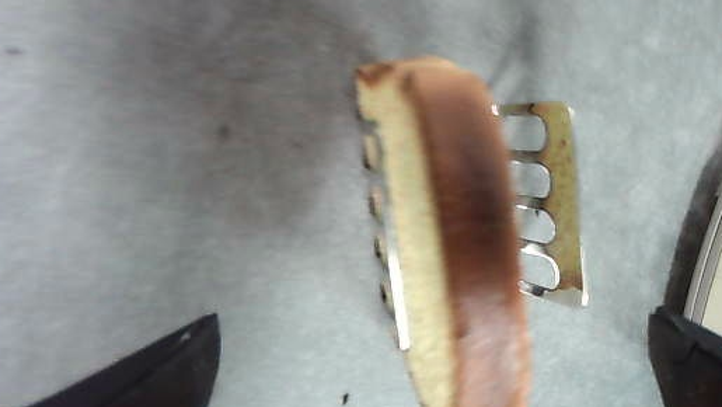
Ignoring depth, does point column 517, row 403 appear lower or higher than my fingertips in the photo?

lower

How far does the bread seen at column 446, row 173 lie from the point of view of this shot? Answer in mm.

137

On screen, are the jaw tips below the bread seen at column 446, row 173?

yes

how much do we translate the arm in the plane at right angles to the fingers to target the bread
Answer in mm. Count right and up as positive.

(+2, +30)

